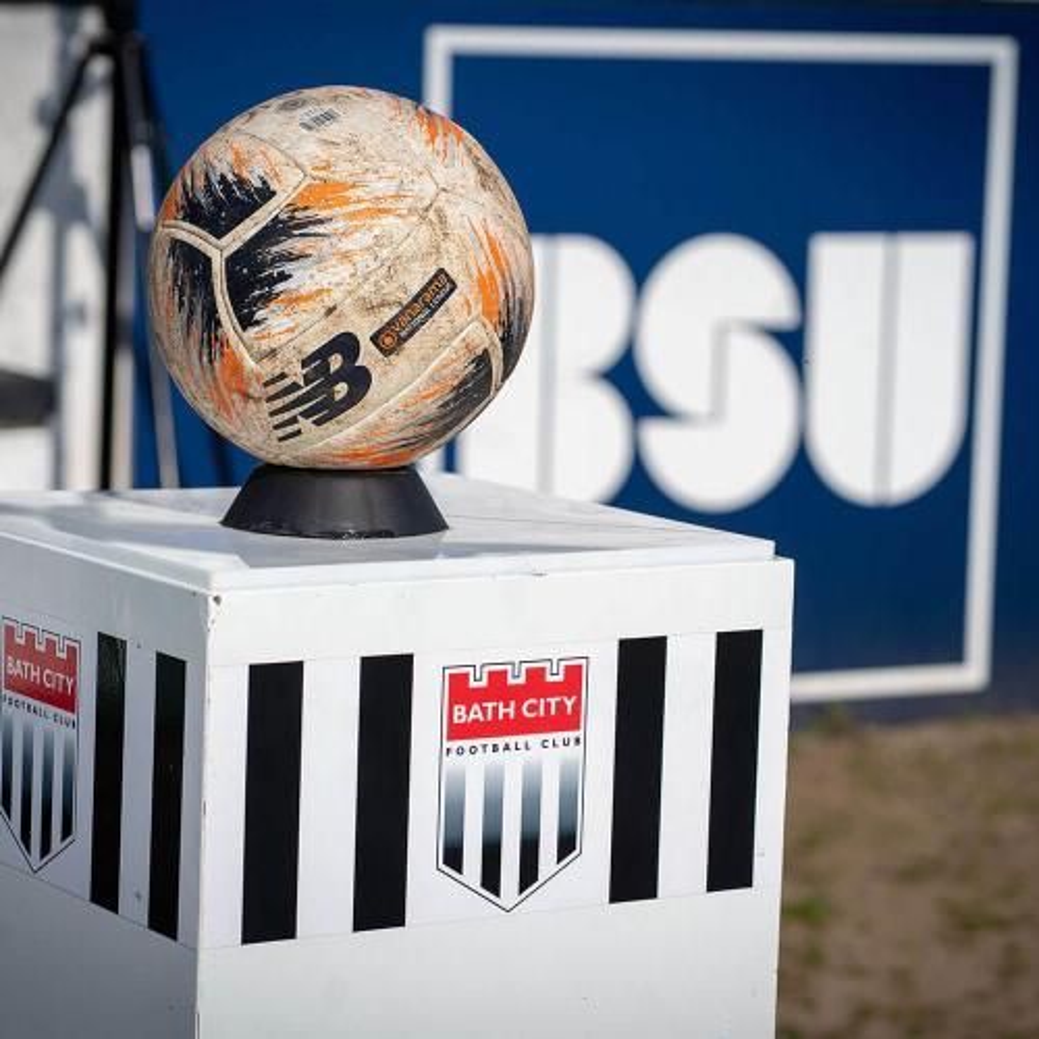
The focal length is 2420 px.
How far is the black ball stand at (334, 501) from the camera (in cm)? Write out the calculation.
Edge pixels: (222, 521), (447, 526)
True size ≈ 26.9 cm
Size in pixels = sqrt((447 - 222)^2 + (526 - 521)^2) = 225 px
Depth = focal length * true size / size in pixels = 2420 * 26.9 / 225 = 289.3 cm
